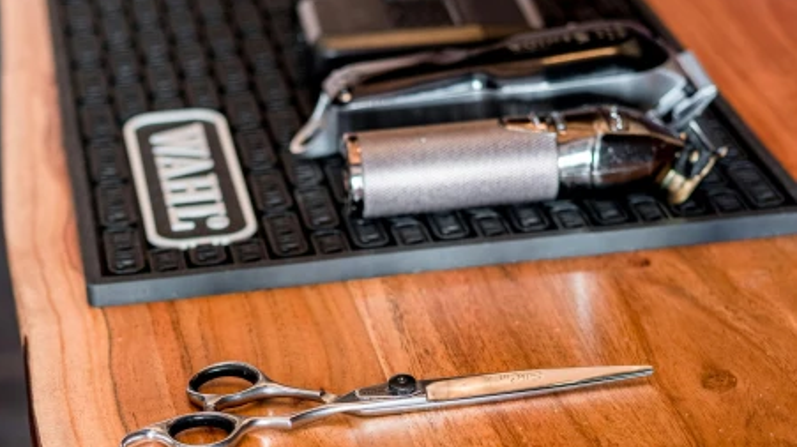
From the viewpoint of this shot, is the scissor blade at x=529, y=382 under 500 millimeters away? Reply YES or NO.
NO
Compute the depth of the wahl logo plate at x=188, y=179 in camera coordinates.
Estimated at 837 millimeters.
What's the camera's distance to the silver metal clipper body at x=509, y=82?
Depth: 847 millimeters.
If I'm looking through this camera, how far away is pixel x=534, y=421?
About 734 millimeters.
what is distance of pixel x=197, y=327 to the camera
I'd say 776 millimeters.
